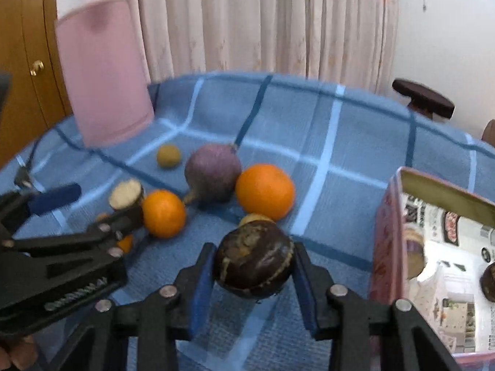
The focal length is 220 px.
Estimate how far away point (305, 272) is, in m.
0.089
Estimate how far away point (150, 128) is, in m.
0.308
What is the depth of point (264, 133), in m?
0.263
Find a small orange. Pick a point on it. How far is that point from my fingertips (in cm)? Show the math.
Where the fingertips would meet: pixel (253, 254), depth ~ 12.9 cm
Small orange: pixel (265, 190), depth ~ 16.2 cm
Forward = object depth - fingertip depth = 16.2 - 12.9 = 3.3 cm
Right of the fingertips ~ 0.9 cm
Down from the fingertips ~ -3.8 cm
Total distance = sqrt(forward**2 + right**2 + down**2) = sqrt(3.3**2 + 0.9**2 + (-3.8)**2) = 5.1 cm
